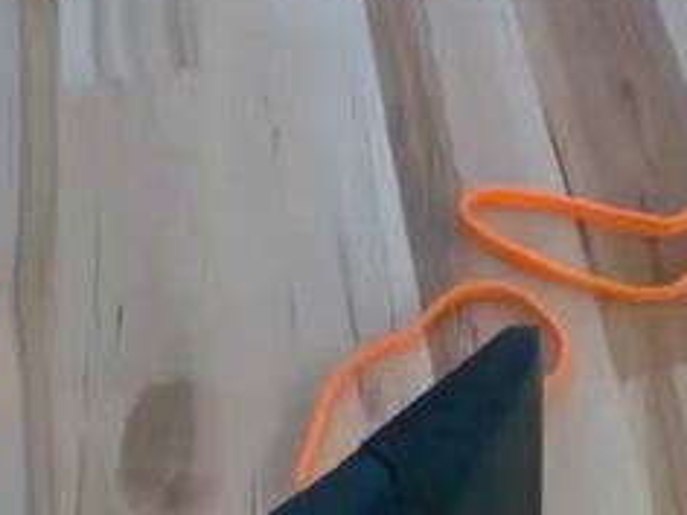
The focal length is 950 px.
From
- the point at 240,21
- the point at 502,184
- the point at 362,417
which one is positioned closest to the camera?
the point at 362,417

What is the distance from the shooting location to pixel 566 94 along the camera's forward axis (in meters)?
0.27

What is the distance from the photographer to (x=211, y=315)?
255 mm

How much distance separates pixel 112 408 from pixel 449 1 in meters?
0.15

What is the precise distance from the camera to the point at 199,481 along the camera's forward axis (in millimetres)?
238

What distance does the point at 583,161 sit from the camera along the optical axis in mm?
257

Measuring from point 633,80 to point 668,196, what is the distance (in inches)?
1.55

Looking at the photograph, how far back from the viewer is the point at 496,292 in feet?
0.80

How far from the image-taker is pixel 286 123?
10.86 inches

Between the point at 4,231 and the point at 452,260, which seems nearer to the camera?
the point at 452,260

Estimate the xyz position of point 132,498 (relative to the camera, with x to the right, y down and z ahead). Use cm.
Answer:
(-4.6, 5.5, 23.9)

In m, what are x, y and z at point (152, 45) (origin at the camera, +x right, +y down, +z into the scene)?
(-0.053, -0.062, 0.294)

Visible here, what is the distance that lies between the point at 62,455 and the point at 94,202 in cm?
6.7

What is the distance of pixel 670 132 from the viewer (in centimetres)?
25.7

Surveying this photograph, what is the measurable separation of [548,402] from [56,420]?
116 mm

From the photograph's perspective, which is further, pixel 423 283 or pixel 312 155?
pixel 312 155

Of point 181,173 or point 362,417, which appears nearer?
point 362,417

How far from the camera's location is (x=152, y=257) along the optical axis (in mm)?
265

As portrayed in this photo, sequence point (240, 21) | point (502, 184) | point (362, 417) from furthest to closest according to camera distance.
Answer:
point (240, 21) > point (502, 184) > point (362, 417)

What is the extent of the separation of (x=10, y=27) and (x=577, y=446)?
0.20 metres

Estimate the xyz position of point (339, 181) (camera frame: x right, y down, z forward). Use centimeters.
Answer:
(0.0, -2.1, 26.6)

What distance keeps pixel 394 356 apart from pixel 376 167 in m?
0.06

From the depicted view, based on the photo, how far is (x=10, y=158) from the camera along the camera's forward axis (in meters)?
0.28
